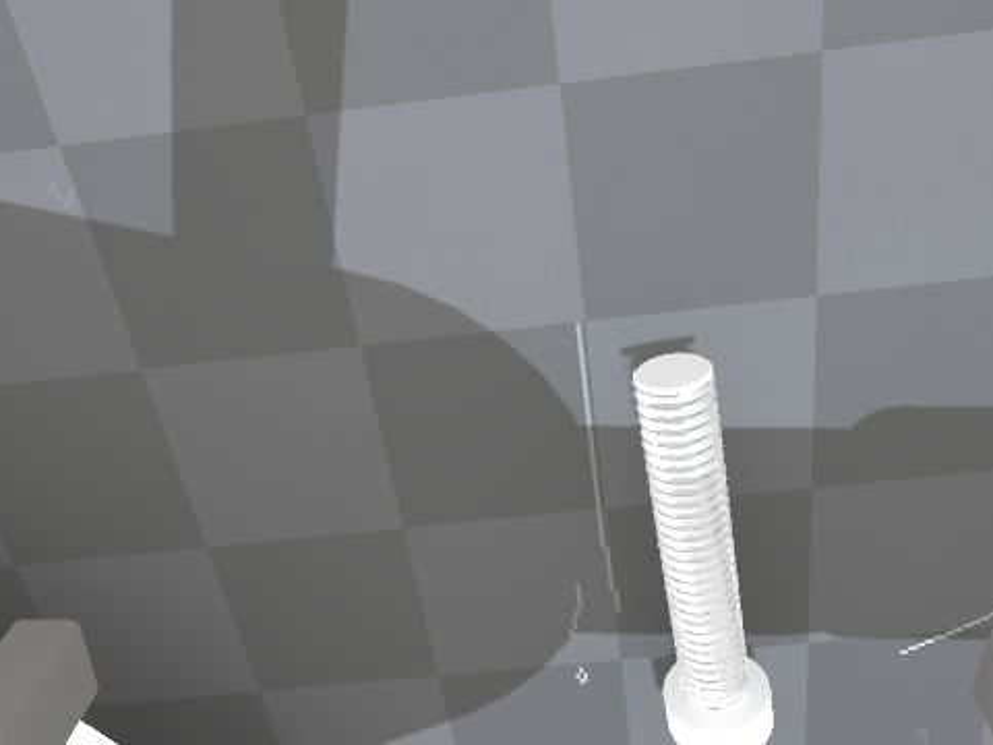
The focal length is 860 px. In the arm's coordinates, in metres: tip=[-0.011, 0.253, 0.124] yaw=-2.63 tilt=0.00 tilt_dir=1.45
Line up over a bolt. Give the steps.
Bolt: pixel (698, 557)
Going straight down, the gripper lands at: (537, 510)
Offset right in the picture ≈ 0.021 m
Offset up in the picture ≈ 0.002 m
Picture right, in the arm's axes = (cos(yaw), sin(yaw)) = (cos(-2.63), sin(-2.63)) = (-0.872, -0.490)
Picture up, in the arm's axes = (-sin(yaw), cos(yaw)) = (0.490, -0.872)
Move = offset right × picture right + offset up × picture up = 0.021 × (-0.872, -0.490) + 0.002 × (0.490, -0.872) = (-0.017, -0.012) m
Target = tip + move = (-0.011, 0.253) + (-0.017, -0.012) = (-0.028, 0.241) m
Length of the move = √((-0.017)² + (-0.012)²) = 0.021 m
Lined up before moving (within 0.02 m)? 0.021 ≥ 0.02, so no
